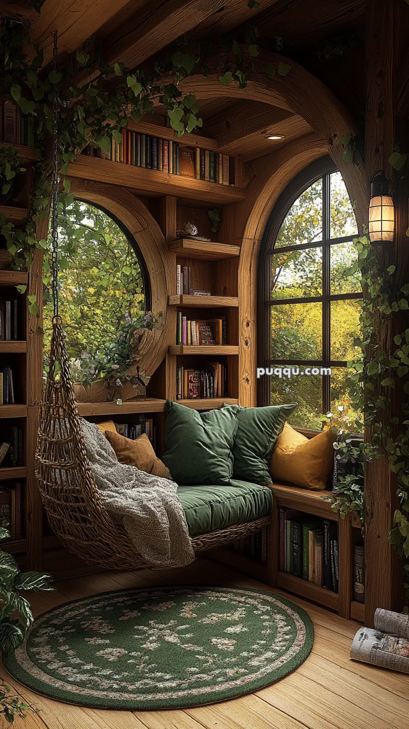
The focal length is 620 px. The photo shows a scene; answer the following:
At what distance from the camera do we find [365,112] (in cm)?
295

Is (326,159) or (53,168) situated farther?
(326,159)

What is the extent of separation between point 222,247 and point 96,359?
1.14m

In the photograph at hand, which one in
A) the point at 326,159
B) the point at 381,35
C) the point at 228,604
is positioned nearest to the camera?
the point at 381,35

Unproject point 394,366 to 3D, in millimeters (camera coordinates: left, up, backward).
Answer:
(-809, -10, -2648)

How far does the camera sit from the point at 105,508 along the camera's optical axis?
9.52 feet

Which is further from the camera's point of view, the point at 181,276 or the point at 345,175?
the point at 181,276

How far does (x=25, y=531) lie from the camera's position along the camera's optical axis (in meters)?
3.44

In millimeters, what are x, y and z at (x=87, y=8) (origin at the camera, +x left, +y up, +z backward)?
(492, 1499, -2611)

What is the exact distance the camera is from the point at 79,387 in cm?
381

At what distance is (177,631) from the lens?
2.90 metres

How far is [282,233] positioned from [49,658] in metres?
2.94

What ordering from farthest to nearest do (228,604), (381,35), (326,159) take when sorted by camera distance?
1. (326,159)
2. (228,604)
3. (381,35)

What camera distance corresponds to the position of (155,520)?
2.95 metres

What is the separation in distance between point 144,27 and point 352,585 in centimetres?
283

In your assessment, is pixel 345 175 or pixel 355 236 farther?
pixel 355 236

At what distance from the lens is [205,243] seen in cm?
413

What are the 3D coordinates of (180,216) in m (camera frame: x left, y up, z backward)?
(0.17, 1.04, -4.38)

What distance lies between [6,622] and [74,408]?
3.42 ft

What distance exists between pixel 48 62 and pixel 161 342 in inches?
69.2

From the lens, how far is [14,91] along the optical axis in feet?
9.44

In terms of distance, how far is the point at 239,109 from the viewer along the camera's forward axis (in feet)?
12.9

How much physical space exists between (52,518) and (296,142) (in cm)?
267
